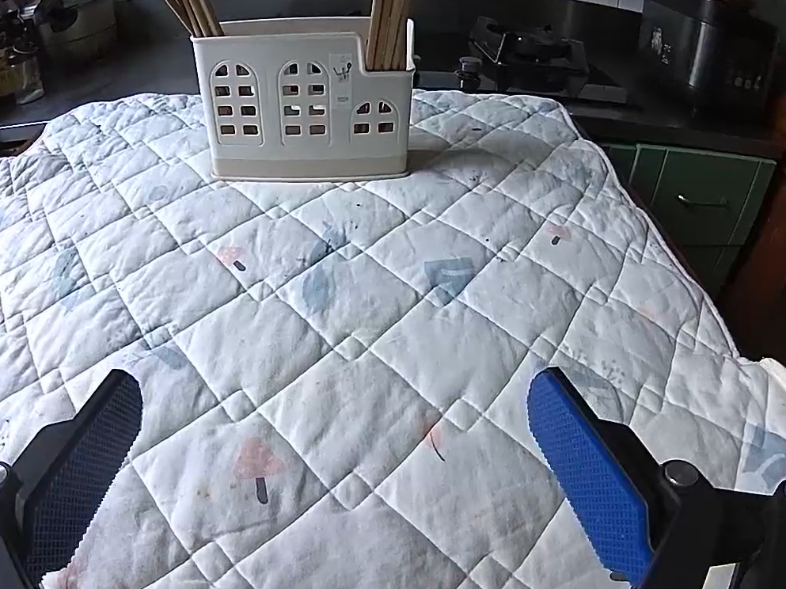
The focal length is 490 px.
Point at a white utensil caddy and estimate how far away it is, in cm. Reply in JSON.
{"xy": [294, 108], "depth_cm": 43.1}
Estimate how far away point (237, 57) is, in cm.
39.6
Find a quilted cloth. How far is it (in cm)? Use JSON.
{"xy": [334, 526], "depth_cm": 20.4}
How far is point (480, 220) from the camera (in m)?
0.41
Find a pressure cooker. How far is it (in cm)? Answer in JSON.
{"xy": [75, 19], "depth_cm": 89.6}
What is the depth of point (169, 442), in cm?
24.0
